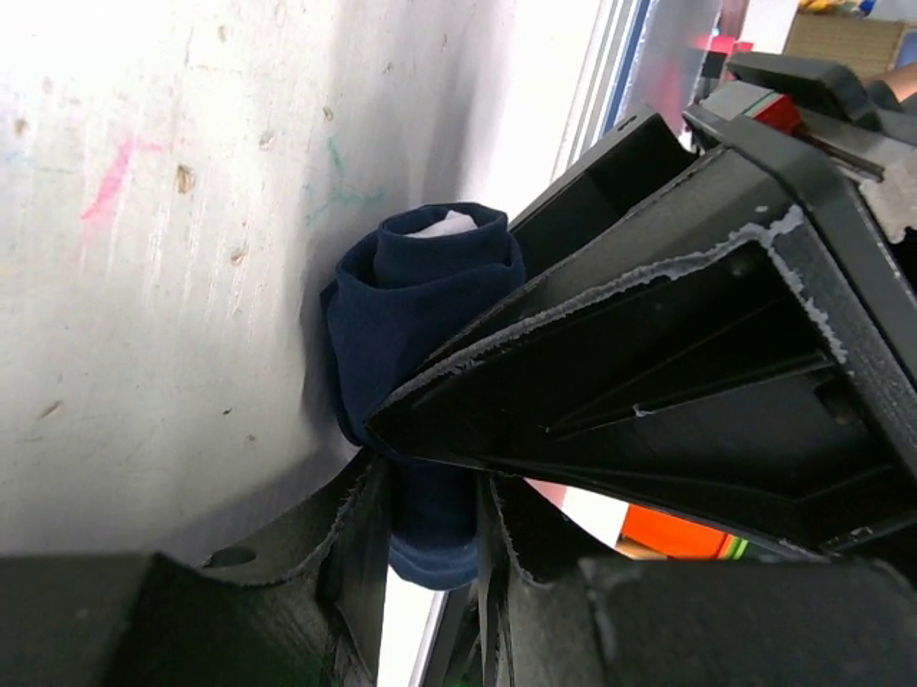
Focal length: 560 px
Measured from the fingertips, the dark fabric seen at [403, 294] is 2.2 inches away.
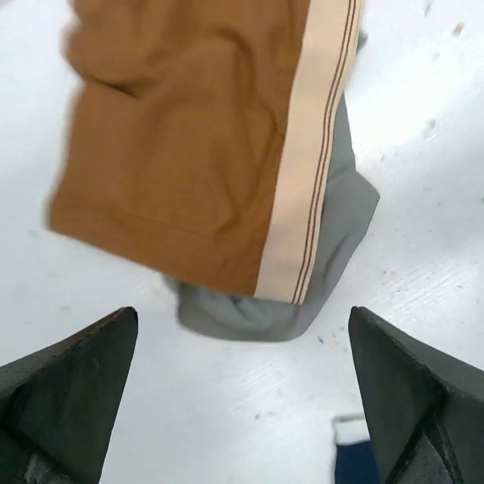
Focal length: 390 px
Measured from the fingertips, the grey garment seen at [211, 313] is 5.9 inches away.
